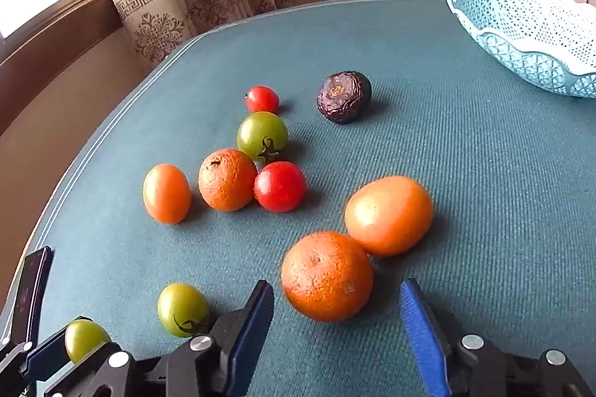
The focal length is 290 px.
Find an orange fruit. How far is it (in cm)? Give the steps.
Position in the image: (327, 273)
Endpoints: (310, 234), (344, 319)
Apparent span = √((344 - 310)² + (319 - 234)²) = 92 px
True span ≈ 3.8 cm
Depth = focal length × true span / apparent span = 290 × 3.8 / 92 = 12.0 cm
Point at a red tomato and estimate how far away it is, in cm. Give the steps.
Position in the image: (280, 185)
Endpoints: (254, 186), (306, 186)
Apparent span = 306 - 254 = 52 px
True span ≈ 2.9 cm
Depth = focal length × true span / apparent span = 290 × 2.9 / 52 = 16.2 cm
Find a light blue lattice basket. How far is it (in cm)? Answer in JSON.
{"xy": [553, 40], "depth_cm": 22.6}
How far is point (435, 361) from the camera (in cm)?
7.2
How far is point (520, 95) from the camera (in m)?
0.195
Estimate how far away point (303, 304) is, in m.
0.113
